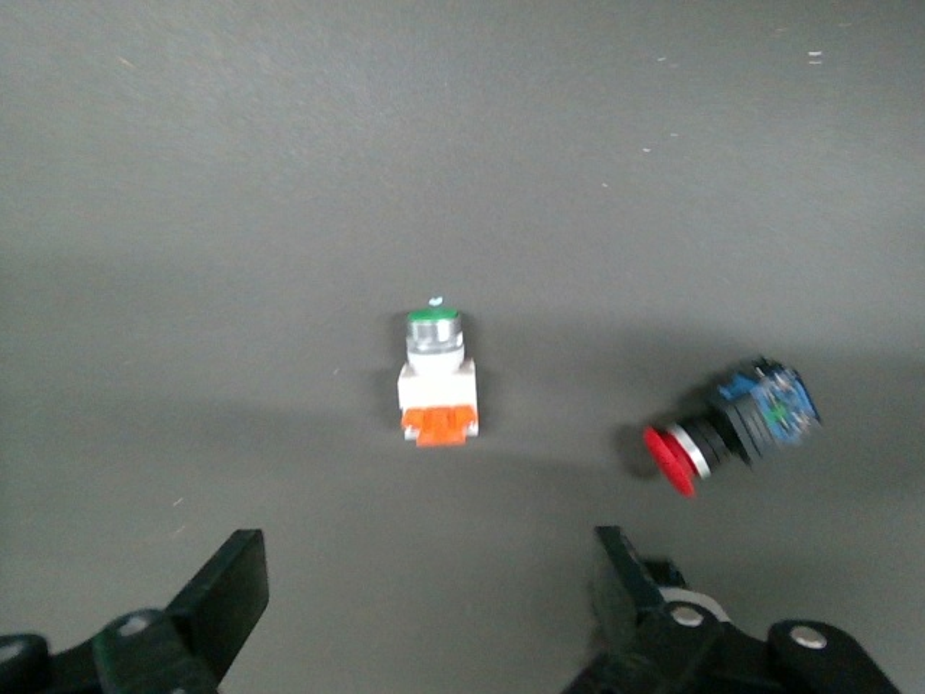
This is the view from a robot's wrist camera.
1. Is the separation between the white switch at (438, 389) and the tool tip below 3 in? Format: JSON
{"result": false}
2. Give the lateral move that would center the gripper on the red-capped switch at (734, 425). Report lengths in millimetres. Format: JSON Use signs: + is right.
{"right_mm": 140}
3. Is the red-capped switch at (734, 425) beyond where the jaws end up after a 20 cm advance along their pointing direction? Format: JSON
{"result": false}
